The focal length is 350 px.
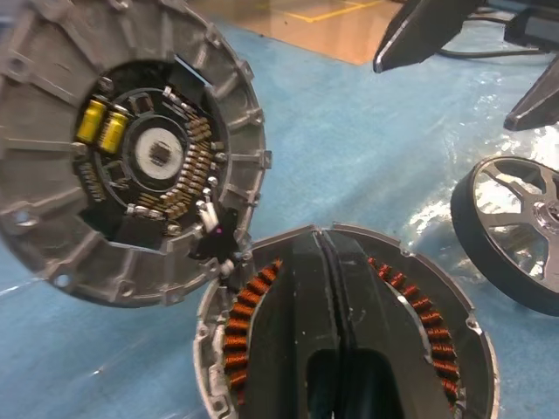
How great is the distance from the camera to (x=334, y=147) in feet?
0.825

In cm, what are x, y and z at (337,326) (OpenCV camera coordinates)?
(1.0, 2.0, 6.1)

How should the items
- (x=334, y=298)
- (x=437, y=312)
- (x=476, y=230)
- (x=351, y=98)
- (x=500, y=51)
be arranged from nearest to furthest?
1. (x=334, y=298)
2. (x=437, y=312)
3. (x=476, y=230)
4. (x=351, y=98)
5. (x=500, y=51)

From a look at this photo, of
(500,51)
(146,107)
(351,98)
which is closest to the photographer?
(146,107)

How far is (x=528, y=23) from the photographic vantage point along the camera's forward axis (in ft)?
0.475

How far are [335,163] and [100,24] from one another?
175 mm

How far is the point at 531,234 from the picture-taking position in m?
0.159

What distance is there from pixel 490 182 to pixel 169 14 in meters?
0.167

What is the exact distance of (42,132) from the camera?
0.250 ft

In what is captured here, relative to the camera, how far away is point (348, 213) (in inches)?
7.91

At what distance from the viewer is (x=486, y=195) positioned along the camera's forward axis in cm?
16.9

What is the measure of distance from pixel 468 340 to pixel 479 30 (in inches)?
21.23

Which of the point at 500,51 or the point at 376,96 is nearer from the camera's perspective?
the point at 376,96

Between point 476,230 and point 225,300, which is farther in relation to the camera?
point 476,230

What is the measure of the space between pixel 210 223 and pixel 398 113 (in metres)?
0.237

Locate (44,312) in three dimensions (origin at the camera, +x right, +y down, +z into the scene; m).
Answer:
(-0.100, 0.042, 0.145)

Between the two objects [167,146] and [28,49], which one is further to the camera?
[167,146]

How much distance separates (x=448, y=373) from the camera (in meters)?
0.108

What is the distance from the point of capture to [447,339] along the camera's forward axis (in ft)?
0.377

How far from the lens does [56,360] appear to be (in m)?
0.131

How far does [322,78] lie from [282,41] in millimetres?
119

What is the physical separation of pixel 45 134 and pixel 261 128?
2.93 inches

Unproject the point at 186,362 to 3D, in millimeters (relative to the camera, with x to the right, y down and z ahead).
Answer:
(-36, 58, 132)
